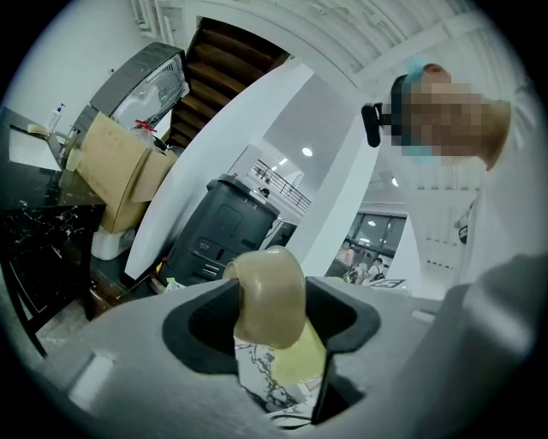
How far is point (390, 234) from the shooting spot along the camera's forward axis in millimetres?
4692

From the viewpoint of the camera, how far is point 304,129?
450.3 cm

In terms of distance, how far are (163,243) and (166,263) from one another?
201 millimetres

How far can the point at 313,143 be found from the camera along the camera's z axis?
485.9cm

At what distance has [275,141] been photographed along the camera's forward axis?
539.4 centimetres

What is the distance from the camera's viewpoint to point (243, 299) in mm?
95

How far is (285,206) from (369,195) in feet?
13.743

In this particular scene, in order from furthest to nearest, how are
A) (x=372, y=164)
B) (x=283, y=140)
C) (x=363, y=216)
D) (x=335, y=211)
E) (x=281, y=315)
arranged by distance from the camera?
1. (x=363, y=216)
2. (x=283, y=140)
3. (x=372, y=164)
4. (x=335, y=211)
5. (x=281, y=315)

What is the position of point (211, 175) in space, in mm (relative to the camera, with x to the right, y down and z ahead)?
(-600, -409, 1147)

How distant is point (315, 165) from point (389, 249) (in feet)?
16.450

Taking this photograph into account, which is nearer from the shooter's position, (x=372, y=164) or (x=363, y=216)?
(x=372, y=164)

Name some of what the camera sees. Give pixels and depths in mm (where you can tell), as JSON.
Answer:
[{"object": "cardboard box", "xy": [116, 168]}, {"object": "dark grey machine", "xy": [224, 225], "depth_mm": 802}, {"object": "bowl", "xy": [270, 292], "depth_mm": 94}, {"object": "cloth", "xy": [302, 365]}]

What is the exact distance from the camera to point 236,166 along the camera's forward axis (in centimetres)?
194.0

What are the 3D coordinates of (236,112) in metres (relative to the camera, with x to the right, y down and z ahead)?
(-0.237, -0.669, 0.674)

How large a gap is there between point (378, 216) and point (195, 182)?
7596 mm

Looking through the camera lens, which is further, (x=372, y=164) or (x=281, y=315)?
(x=372, y=164)

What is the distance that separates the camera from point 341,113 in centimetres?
333.9

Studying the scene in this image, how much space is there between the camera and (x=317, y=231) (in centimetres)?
68.7
